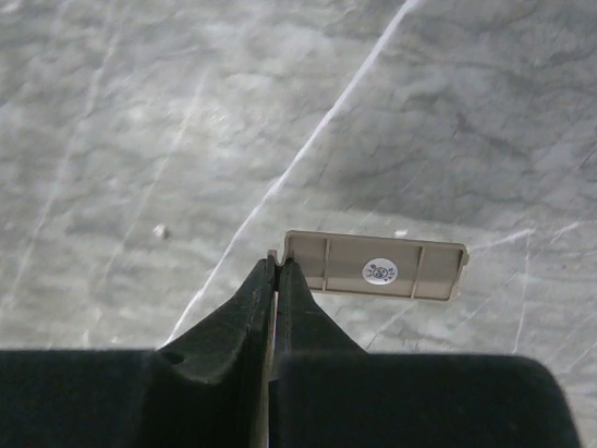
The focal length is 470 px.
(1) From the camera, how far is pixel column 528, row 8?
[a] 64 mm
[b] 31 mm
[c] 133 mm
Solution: [c]
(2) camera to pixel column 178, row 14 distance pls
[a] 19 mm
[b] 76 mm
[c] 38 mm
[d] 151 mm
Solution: [d]
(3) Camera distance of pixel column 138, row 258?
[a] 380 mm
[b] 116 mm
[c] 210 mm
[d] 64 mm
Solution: [c]
